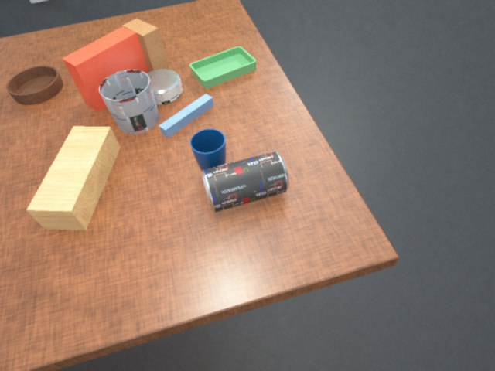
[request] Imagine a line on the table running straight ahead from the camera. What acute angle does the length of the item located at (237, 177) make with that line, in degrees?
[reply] 77
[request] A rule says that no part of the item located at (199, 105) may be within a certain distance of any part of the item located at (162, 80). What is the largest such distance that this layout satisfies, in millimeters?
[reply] 52
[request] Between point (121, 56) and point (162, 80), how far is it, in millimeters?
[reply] 92
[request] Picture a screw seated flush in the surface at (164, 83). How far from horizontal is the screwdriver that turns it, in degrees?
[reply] 90
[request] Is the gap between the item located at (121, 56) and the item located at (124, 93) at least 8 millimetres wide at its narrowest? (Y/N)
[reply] Y.
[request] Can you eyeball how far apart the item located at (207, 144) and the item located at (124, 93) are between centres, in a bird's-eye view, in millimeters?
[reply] 214
